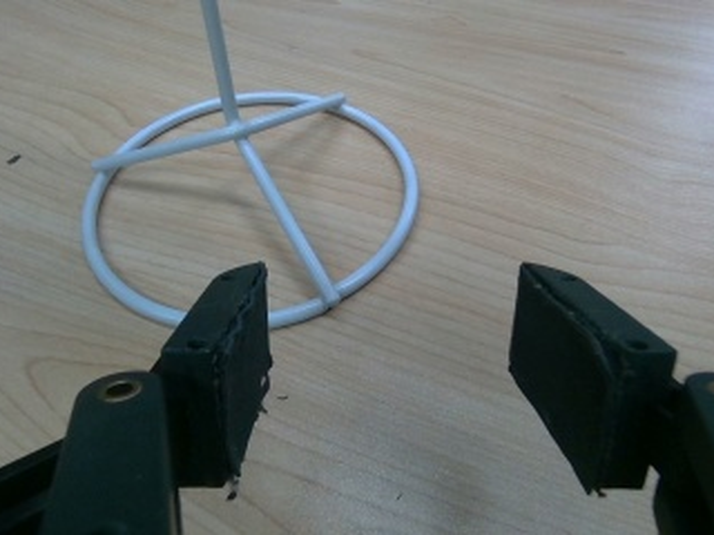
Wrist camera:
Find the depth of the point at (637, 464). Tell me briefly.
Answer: About 7.3 cm.
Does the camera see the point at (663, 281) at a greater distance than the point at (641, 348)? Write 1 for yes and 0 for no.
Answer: 1
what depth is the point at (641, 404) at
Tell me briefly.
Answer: Approximately 7.0 cm.
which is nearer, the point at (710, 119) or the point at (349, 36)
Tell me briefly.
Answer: Closer: the point at (710, 119)
